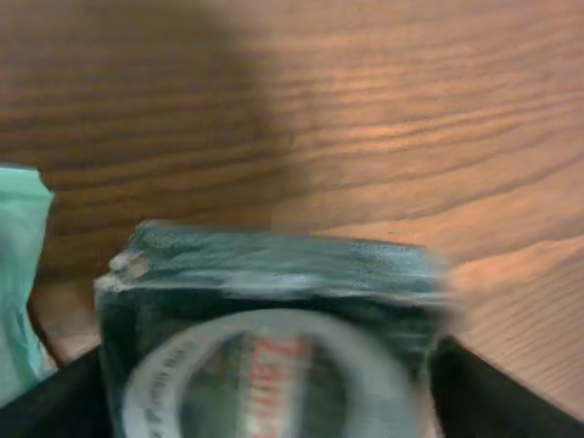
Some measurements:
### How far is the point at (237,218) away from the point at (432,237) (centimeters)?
About 8.9 cm apart.

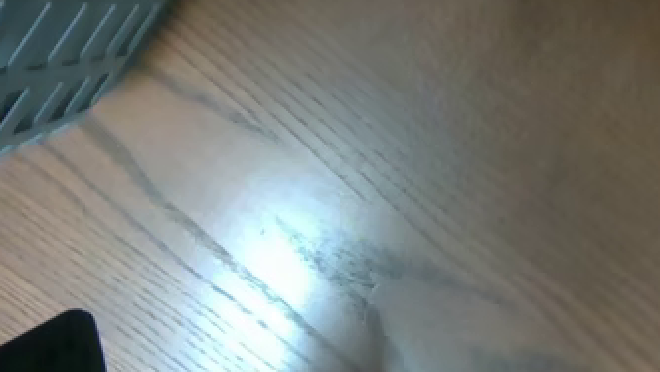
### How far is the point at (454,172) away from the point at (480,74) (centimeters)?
About 5.1 cm apart.

